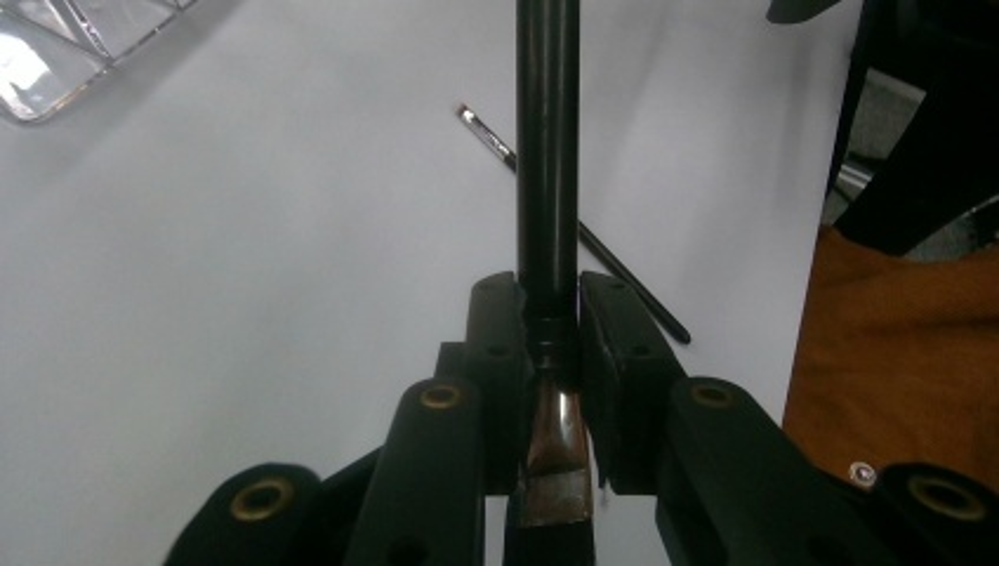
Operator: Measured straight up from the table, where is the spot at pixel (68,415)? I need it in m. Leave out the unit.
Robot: 0.000
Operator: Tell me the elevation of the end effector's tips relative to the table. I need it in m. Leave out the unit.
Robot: 0.087
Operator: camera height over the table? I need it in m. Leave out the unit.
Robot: 0.191
